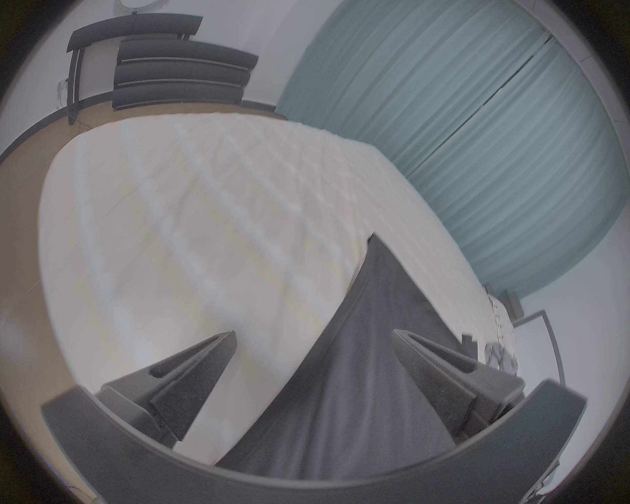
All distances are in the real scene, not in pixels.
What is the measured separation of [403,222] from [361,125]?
133.1 centimetres

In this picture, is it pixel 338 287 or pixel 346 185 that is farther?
pixel 346 185

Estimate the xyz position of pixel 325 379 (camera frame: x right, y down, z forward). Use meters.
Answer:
(0.010, 0.116, 0.134)

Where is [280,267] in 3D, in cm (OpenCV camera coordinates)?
(-3.5, 1.5, 17.5)

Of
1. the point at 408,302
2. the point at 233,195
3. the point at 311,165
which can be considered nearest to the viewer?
the point at 233,195

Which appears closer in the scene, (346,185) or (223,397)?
(223,397)

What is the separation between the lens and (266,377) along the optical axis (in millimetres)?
116

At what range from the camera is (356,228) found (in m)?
0.291

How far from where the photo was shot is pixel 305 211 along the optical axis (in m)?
0.244

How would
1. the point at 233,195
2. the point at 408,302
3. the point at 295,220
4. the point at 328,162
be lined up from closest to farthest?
the point at 233,195, the point at 295,220, the point at 408,302, the point at 328,162

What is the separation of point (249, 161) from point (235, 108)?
1.825 metres

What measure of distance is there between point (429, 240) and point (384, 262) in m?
0.404

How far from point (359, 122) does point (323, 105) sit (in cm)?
44.8

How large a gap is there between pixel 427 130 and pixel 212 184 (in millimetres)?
1570

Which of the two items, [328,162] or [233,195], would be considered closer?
[233,195]

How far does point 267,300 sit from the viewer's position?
0.495 feet

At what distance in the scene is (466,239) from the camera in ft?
3.797

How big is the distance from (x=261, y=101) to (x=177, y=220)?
2.185 m

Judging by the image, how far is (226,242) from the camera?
157 millimetres

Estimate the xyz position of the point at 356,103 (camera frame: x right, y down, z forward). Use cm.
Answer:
(38.3, -133.5, 119.7)

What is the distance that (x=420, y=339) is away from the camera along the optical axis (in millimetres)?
72

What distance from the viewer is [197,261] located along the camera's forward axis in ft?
0.435

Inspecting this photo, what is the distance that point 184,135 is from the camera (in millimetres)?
185
